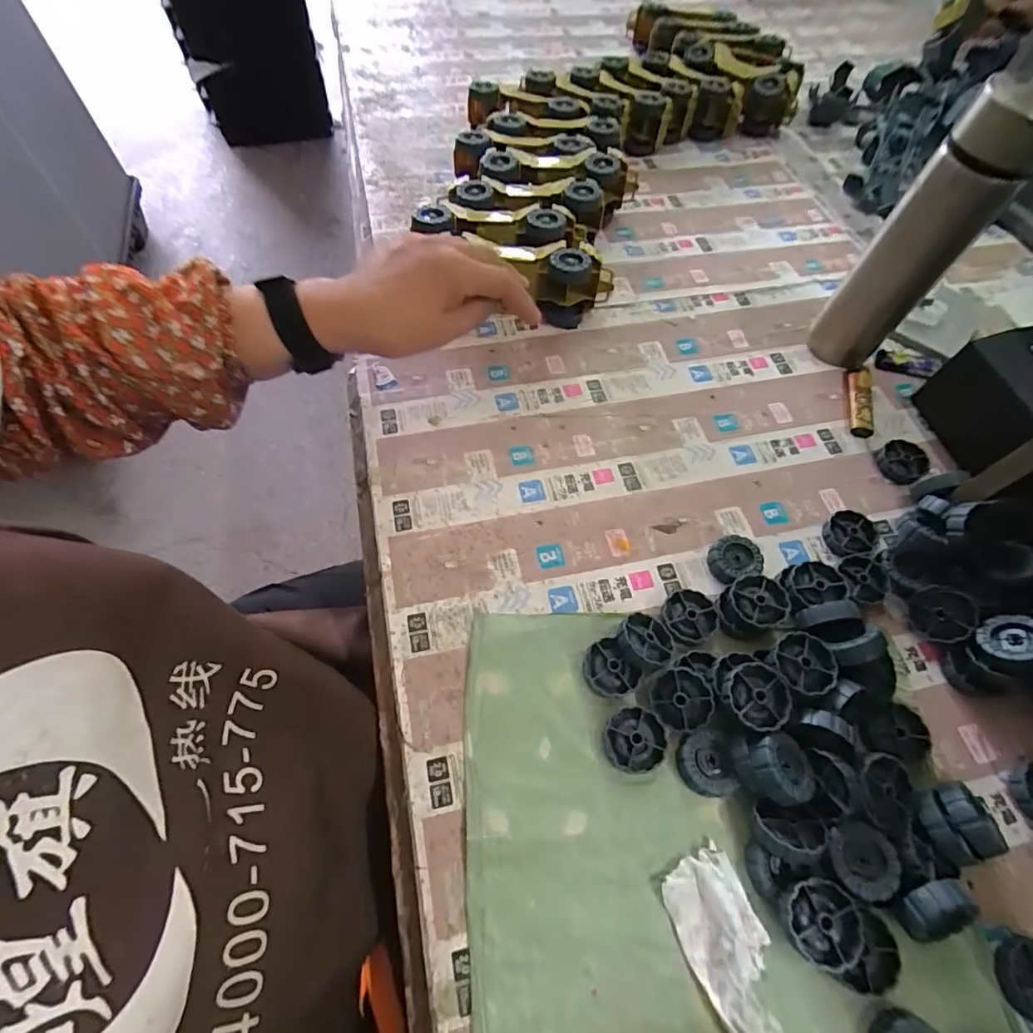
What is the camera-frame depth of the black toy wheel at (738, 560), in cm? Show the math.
Opposite edges: (708, 568), (760, 549)
Actual size parallel to the image plane ~ 4.2 cm
Size in pixels = sqrt((760 - 708)**2 + (568 - 549)**2) = 55 px
Focal length ~ 510 px
Depth = focal length * actual size / size in pixels = 510 * 4.2 / 55 = 38.9 cm
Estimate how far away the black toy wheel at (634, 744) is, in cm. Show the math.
Opposite edges: (634, 706), (634, 774)
Actual size parallel to the image plane ~ 4.3 cm
Size in pixels = 774 - 706 = 68 px
Depth = focal length * actual size / size in pixels = 510 * 4.3 / 68 = 32.2 cm
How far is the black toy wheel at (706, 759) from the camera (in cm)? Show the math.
Opposite edges: (707, 729), (707, 797)
Actual size parallel to the image plane ~ 4.3 cm
Size in pixels = 797 - 729 = 68 px
Depth = focal length * actual size / size in pixels = 510 * 4.3 / 68 = 32.2 cm
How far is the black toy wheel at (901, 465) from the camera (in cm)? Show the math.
Opposite edges: (887, 441), (917, 481)
Actual size parallel to the image plane ~ 4.3 cm
Size in pixels = sqrt((917 - 887)**2 + (481 - 441)**2) = 50 px
Depth = focal length * actual size / size in pixels = 510 * 4.3 / 50 = 43.9 cm
